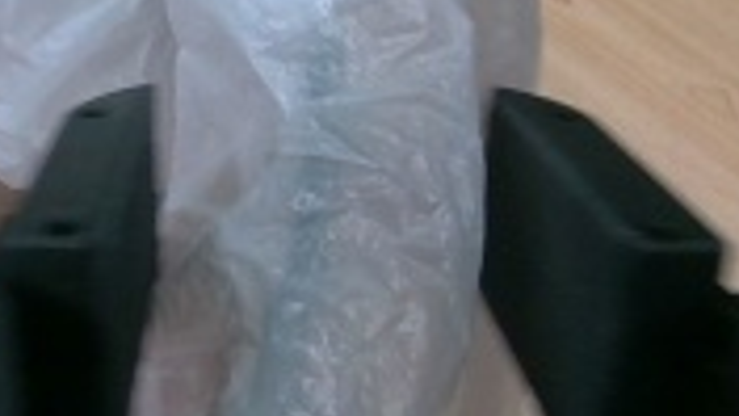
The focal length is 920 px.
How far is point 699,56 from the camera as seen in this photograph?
39.1 cm

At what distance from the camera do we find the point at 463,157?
100 mm

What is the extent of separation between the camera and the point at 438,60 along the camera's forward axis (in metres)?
0.10

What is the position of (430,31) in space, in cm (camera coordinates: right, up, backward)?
(0.6, 2.0, -10.2)

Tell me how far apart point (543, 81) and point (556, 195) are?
315mm

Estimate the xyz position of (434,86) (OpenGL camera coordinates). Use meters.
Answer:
(0.007, 0.013, -0.100)

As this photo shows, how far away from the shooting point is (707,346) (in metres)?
0.08

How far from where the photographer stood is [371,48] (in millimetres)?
99

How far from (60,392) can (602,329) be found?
0.149 ft

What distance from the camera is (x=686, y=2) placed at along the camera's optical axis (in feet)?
1.33

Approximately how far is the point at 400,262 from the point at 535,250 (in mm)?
13

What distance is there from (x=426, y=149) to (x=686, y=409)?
3.4 centimetres

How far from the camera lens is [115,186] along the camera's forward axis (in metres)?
0.08

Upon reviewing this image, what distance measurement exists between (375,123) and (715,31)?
1.104ft

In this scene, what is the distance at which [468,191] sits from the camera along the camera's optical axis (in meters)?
0.10

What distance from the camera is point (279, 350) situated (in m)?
0.09

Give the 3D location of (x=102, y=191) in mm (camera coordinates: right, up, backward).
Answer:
(-24, 1, -79)
